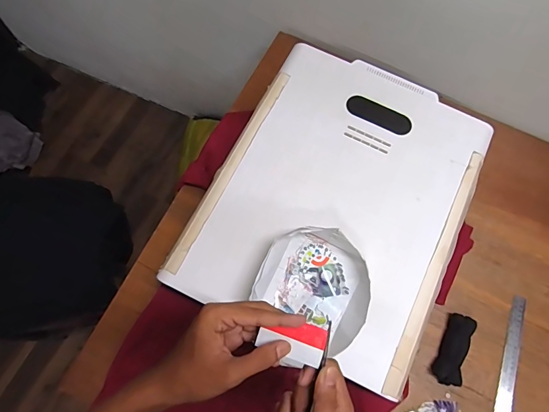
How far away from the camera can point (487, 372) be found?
69.4 cm

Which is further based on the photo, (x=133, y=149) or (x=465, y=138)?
(x=133, y=149)

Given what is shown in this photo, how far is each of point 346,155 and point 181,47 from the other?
1381 mm

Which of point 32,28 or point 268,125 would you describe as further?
point 32,28

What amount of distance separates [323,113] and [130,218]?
118.7 cm

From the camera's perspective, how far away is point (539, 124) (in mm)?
887

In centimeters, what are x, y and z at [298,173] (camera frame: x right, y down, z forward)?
(4.1, -5.5, 62.7)

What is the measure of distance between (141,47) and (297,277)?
1.613 metres

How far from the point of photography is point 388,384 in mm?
533

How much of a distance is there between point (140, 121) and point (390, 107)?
1.382 metres

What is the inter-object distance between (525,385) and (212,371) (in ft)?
2.133

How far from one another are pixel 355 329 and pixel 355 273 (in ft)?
0.285

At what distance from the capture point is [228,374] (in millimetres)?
350

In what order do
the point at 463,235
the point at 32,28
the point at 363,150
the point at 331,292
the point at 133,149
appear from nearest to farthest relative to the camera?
the point at 331,292 < the point at 363,150 < the point at 463,235 < the point at 133,149 < the point at 32,28

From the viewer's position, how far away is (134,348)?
25.68 inches

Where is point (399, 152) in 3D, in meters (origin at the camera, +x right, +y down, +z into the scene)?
(0.218, -0.094, 0.642)

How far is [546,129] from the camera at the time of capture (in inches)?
34.35

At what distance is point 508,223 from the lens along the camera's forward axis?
0.785 meters

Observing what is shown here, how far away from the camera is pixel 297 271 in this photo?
570 mm

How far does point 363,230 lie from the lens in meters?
0.602

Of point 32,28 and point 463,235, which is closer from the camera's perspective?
point 463,235

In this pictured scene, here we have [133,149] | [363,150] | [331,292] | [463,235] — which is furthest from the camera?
[133,149]

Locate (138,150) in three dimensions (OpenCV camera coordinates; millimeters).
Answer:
(-611, -251, 1718)
